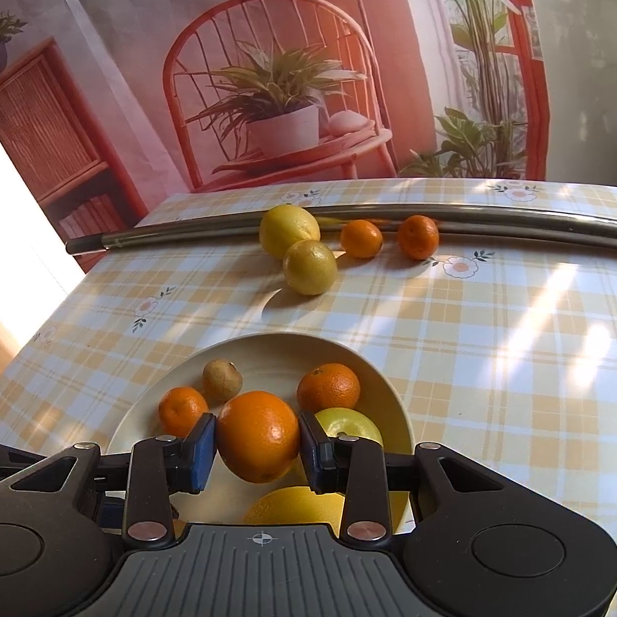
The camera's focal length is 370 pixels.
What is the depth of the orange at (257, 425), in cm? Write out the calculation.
Real size ≈ 3.5 cm
Opposite edges: (257, 390), (257, 483)
Size in pixels = 483 - 390 = 93 px
Depth = focal length · real size / size in pixels = 370 · 3.5 / 93 = 13.9 cm
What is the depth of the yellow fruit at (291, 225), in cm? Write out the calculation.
Real size ≈ 5.5 cm
Opposite edges: (260, 242), (312, 215)
Size in pixels = √((312 - 260)² + (242 - 215)²) = 59 px
Depth = focal length · real size / size in pixels = 370 · 5.5 / 59 = 34.5 cm
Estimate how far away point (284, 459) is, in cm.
12.7
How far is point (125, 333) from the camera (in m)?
0.379
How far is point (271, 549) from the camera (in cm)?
5.3
